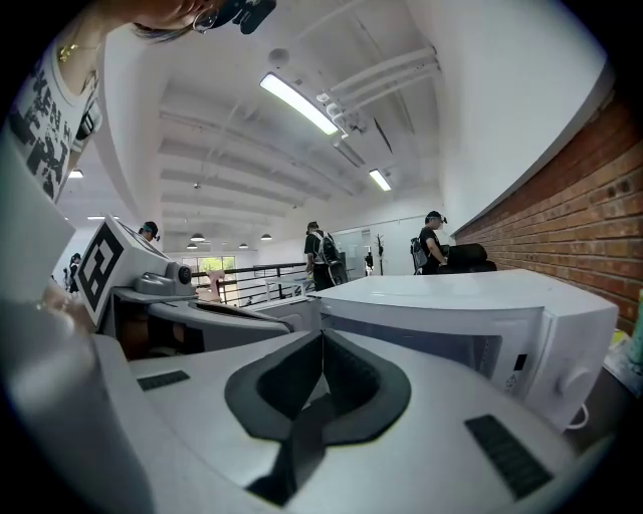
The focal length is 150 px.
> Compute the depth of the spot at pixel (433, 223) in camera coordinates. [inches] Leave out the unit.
71.9
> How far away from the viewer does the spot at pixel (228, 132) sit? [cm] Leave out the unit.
186.2
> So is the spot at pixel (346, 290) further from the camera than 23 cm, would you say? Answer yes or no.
Yes
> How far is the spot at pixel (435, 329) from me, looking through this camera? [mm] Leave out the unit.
148
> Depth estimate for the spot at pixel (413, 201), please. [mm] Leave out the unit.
4116
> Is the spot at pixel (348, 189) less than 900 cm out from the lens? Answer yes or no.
Yes
